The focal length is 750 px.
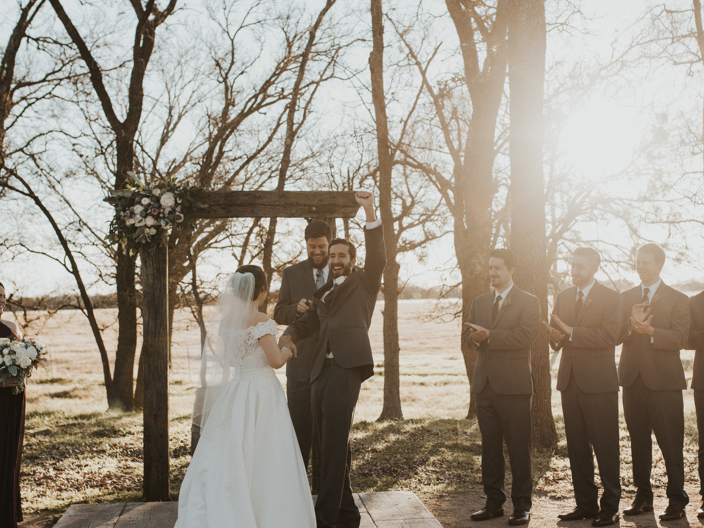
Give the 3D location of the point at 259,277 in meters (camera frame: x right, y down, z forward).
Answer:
(-0.62, 0.09, 5.12)

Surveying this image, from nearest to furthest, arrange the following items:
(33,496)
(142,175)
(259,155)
(33,496) < (142,175) < (259,155)

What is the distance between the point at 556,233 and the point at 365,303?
1332 centimetres

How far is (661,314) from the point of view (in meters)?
6.03

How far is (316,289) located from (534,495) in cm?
309

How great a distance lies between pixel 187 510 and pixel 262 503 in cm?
45

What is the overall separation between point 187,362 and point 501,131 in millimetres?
16103

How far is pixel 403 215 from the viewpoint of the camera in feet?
54.5

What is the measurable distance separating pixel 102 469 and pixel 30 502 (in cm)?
180

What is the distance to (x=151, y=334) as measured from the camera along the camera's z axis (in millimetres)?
6975

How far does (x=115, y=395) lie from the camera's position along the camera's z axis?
15.6 metres

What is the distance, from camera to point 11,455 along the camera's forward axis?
5.78 meters

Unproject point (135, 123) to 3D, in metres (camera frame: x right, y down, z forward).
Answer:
(-3.99, -2.61, 14.10)

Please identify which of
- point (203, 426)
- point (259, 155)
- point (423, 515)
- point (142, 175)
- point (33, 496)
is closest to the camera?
point (203, 426)

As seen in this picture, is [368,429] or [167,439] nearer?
[167,439]

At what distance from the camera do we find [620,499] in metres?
6.62

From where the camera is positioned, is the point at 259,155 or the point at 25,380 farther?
the point at 259,155

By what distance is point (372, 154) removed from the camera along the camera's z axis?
17.6 metres

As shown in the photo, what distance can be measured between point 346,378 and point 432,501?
2241 millimetres

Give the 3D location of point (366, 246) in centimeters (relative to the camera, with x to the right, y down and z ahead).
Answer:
(11, -12, 528)

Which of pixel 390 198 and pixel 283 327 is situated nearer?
pixel 283 327

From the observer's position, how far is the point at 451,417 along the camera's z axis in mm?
13792

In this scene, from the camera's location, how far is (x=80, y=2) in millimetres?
14196
